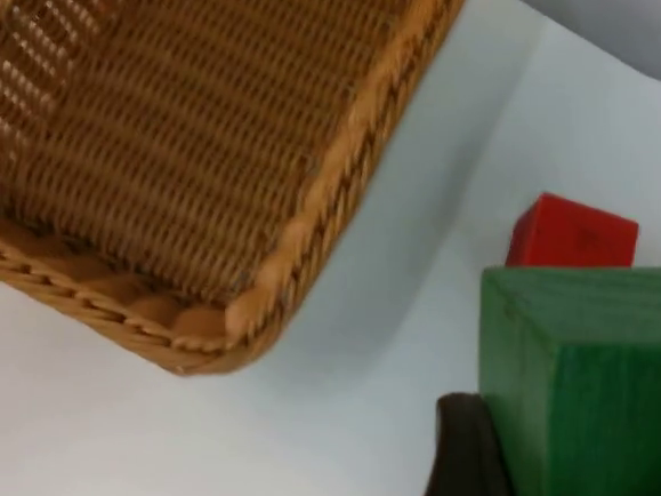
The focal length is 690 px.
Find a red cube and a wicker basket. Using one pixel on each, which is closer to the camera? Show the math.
Red cube: at (562, 232), depth: about 33.7 cm
Wicker basket: at (199, 112), depth: about 37.8 cm
Compare the depths: 33.7 < 37.8
Answer: red cube
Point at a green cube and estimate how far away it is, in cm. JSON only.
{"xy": [605, 364], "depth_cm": 7.6}
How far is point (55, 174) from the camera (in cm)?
36.1
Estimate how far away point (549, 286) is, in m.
0.11
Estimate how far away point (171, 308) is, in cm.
32.8
